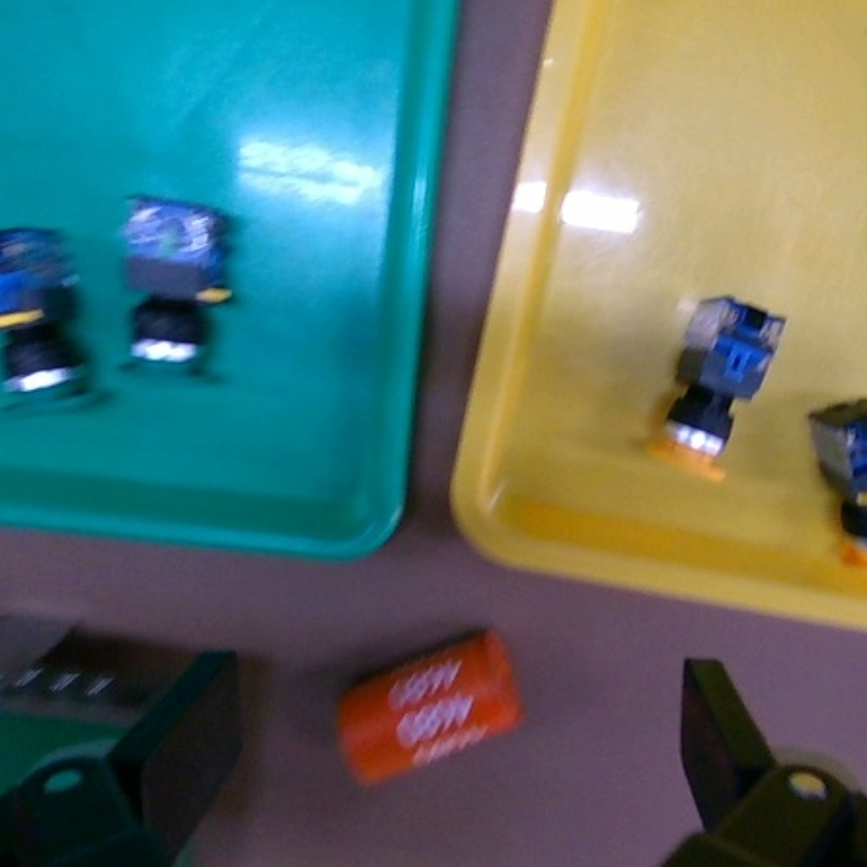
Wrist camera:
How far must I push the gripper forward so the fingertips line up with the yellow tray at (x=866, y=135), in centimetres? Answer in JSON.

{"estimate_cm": 20.0}

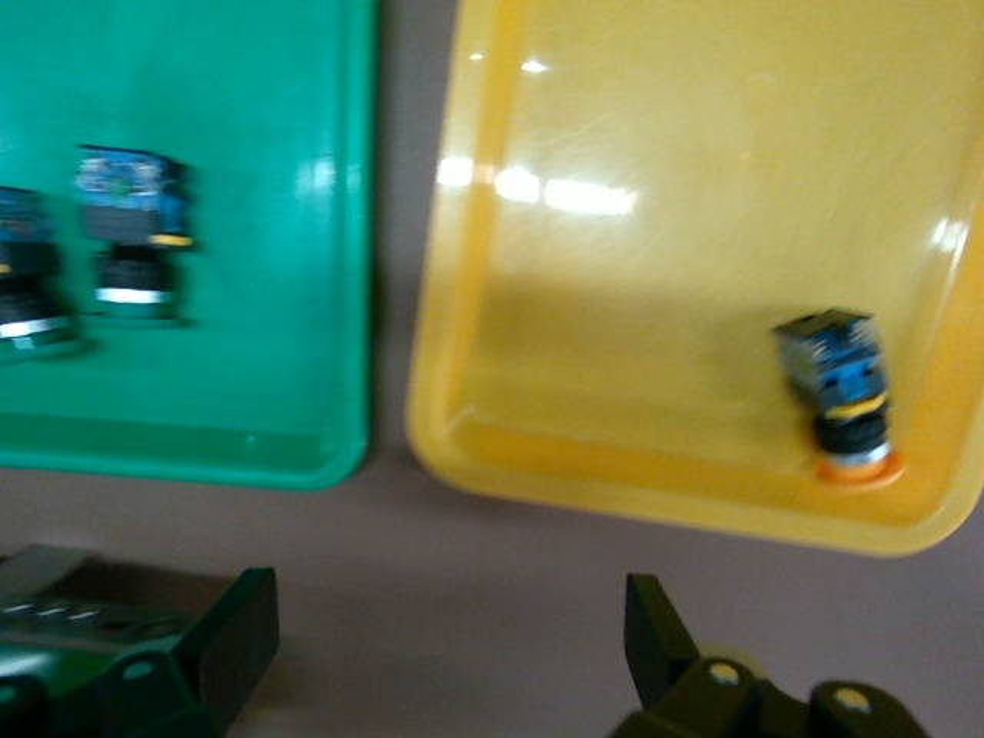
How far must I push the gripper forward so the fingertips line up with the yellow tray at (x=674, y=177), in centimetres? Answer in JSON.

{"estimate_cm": 12.3}

